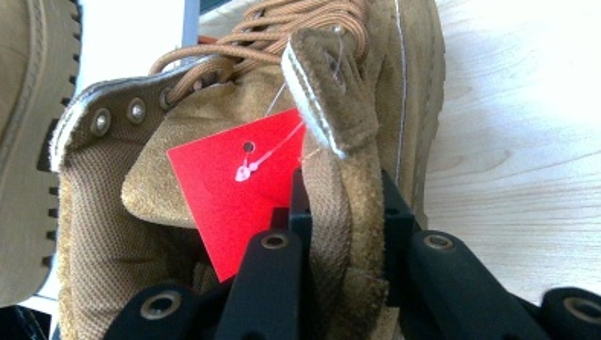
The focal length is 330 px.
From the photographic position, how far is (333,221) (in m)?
0.076

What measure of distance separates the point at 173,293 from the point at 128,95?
9.3cm

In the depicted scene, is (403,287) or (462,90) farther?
(462,90)

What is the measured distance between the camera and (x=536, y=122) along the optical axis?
0.247m

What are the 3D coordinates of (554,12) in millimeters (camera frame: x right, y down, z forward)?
(195, -120, 252)

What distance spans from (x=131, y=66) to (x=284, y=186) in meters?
0.197

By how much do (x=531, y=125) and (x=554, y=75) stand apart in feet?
0.133

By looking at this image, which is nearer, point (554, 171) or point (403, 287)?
point (403, 287)

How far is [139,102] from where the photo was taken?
0.134 meters

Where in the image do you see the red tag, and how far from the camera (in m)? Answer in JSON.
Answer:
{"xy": [234, 191], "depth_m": 0.103}

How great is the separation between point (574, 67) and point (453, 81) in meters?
0.081

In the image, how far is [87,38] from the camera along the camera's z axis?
28.2 cm

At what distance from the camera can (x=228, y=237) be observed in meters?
0.099

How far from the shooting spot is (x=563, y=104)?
0.240 m

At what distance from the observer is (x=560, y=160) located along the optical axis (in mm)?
236

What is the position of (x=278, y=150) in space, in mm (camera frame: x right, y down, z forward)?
(-7, -6, 107)

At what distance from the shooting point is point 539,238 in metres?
0.235

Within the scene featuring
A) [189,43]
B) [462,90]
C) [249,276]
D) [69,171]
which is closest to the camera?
[249,276]
